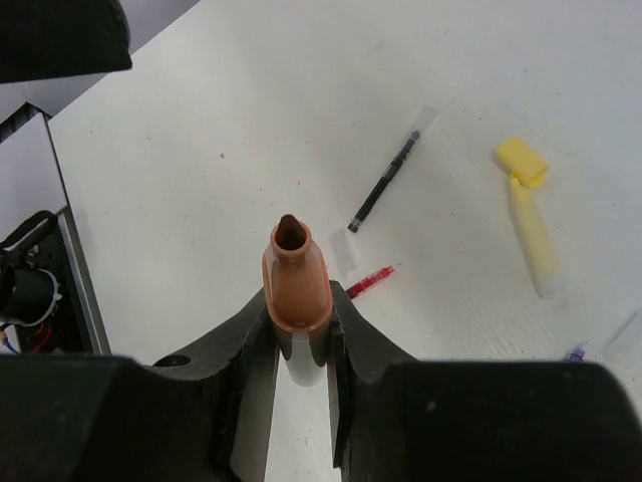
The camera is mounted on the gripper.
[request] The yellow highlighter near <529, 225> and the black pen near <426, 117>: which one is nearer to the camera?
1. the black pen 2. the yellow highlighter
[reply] 2
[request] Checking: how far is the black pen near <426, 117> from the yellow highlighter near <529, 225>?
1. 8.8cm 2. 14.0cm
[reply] 2
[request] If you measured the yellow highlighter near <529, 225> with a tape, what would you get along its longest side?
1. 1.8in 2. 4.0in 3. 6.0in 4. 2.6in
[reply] 2
